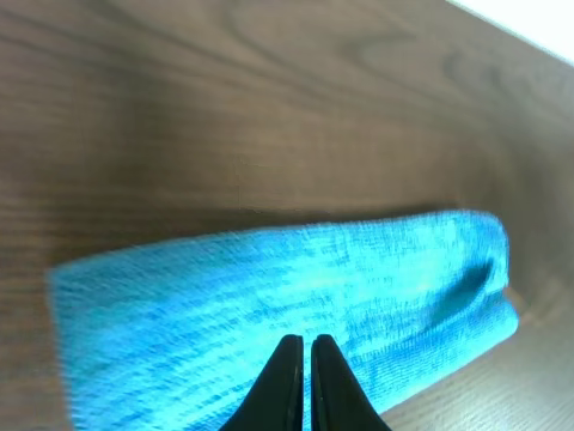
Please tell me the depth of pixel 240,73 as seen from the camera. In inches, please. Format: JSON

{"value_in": 10}

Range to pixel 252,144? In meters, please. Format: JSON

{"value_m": 0.23}

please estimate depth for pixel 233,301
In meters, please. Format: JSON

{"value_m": 0.19}

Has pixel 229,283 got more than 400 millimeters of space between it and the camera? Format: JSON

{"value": false}

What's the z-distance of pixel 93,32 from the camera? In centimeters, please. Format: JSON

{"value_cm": 20}

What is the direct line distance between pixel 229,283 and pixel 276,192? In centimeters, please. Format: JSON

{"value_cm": 7}

